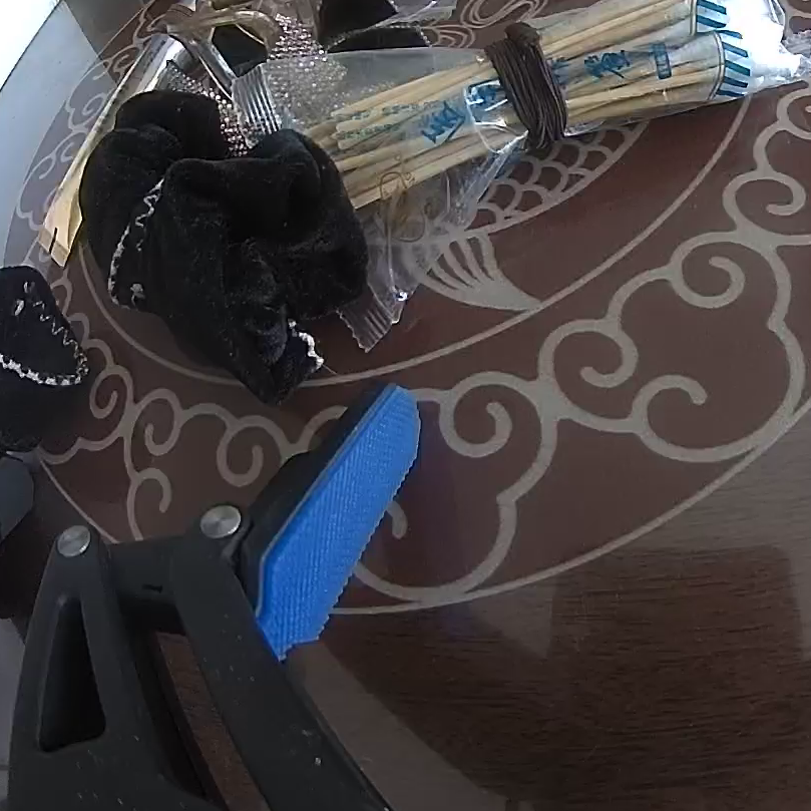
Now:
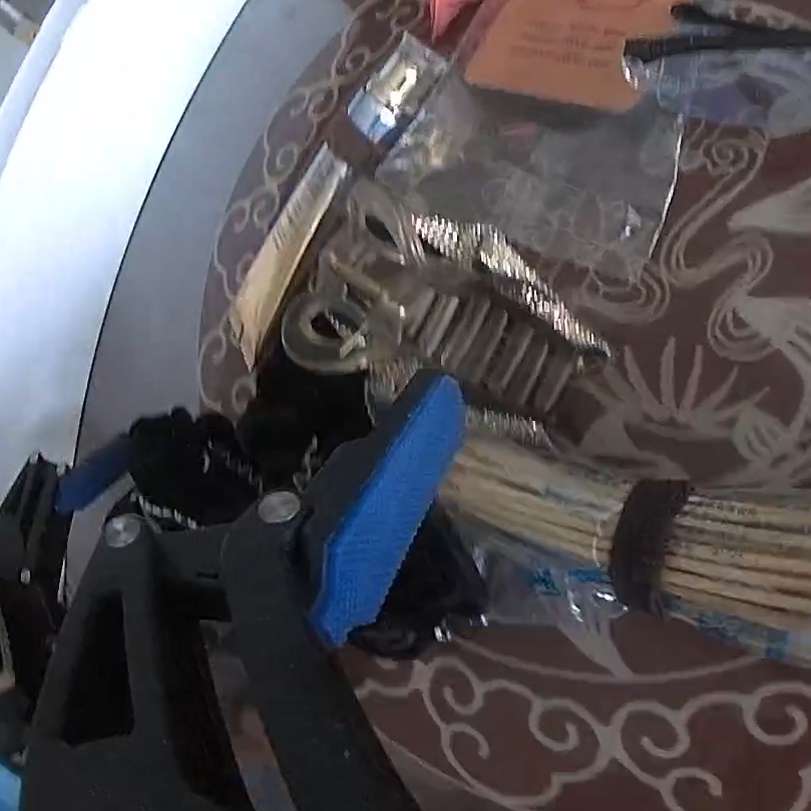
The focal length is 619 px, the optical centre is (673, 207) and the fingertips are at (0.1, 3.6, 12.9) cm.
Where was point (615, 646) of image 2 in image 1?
[509, 280]
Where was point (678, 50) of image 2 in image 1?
out of view
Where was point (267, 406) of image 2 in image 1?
[133, 128]
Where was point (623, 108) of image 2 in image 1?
out of view
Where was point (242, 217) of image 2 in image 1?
[47, 166]
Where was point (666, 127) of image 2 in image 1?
out of view
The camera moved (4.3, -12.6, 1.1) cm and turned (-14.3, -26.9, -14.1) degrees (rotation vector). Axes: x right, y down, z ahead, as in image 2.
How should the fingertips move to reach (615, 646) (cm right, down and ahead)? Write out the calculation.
In image 1: (509, 280)
Lens distortion: too large to triangulate
Estimated depth ≈ 12.2 cm
Right of the camera ≈ -1.4 cm
Down from the camera ≈ 10.7 cm
Offset = (right, down, depth) - fingertips = (-1.4, 10.7, 12.2) - (0.1, 3.6, 12.9) = (-1.5, 7.1, -0.7) cm
Would closing now pinch that exact spot? no
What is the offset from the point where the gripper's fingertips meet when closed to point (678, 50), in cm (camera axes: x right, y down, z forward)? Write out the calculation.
In image 1: out of view, so can't triangulate
Estimated depth ≈ 15.0 cm
Right of the camera = (x - centre x) × depth / focal length = (678 - 673) × 15.0 / 619 = 0.1 cm
Down from the camera = (y - centre y) × depth / focal length = (50 - 207) × 15.0 / 619 = -3.8 cm
Offset = (right, down, depth) - fingertips = (0.1, -3.8, 15.0) - (0.1, 3.6, 12.9) = (0.0, -7.4, 2.1) cm
Would closing now pinch that exact spot? no
